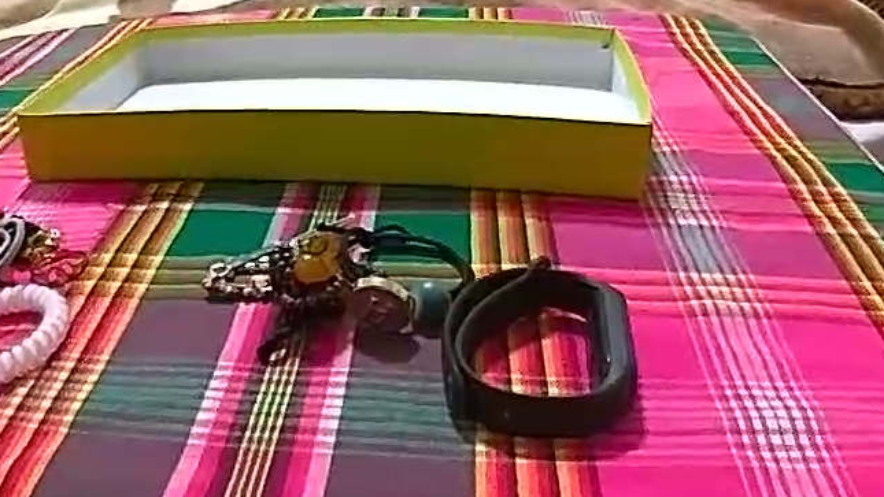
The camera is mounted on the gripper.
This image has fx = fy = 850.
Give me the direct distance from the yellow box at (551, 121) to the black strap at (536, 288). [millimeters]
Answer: 93 millimeters.
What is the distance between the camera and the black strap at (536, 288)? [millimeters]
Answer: 256 millimeters.
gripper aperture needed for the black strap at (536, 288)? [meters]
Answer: 0.053 meters.
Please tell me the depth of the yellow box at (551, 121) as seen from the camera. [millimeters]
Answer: 313 millimeters.
